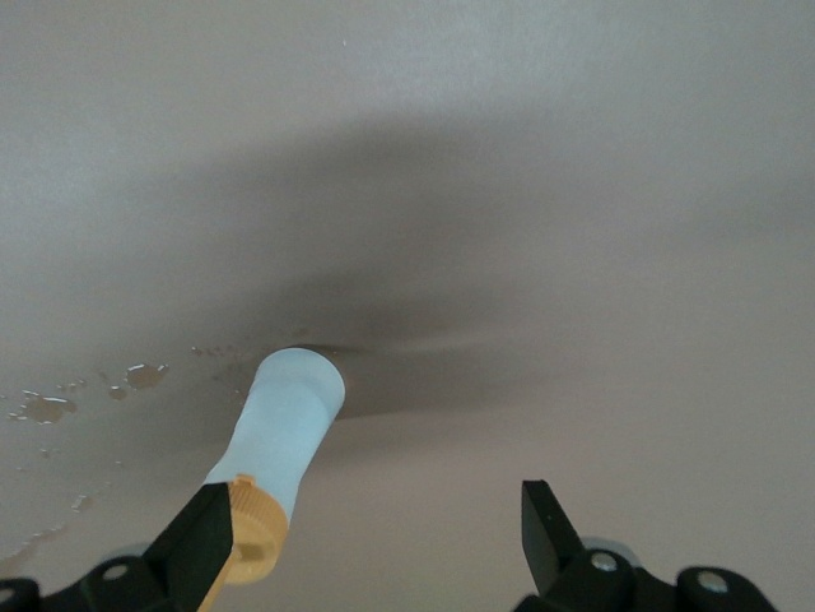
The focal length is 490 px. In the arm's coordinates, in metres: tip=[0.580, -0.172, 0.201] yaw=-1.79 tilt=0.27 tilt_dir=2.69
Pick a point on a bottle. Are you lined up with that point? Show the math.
Bottle: at (290, 427)
Where the gripper would land: (411, 283)
Error right in the picture ≈ -0.075 m
Error up in the picture ≈ -0.076 m
Picture right, in the arm's axes = (cos(yaw), sin(yaw)) = (cos(-1.79), sin(-1.79)) = (-0.217, -0.976)
Picture up, in the arm's axes = (-sin(yaw), cos(yaw)) = (0.976, -0.217)
Move = error right × picture right + error up × picture up = -0.075 × (-0.217, -0.976) + (-0.076) × (0.976, -0.217) = (-0.058, 0.090) m
Goal = tip + move = (0.580, -0.172) + (-0.058, 0.090) = (0.522, -0.082) m
Length of the move = √((-0.058)² + 0.090²) = 0.107 m
Lined up (within 0.02 m)? 0.107 ≥ 0.02, so no
